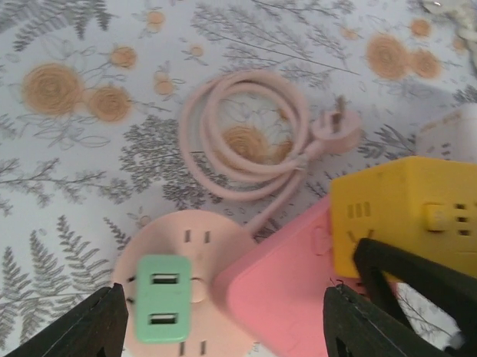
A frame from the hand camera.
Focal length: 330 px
Operator: Printed on a clear overhead transparency and flipped over, which side of the flat pink power strip would the round pink socket show up on, right or left?
Robot: Right
Operator: Which way does the green adapter slide in the picture if it's pulled away from the flat pink power strip, right or left?
Robot: Left
Operator: If this image were projected onto a see-through screen, is the green adapter on the right or left for viewers on the projector's side?
Robot: Left
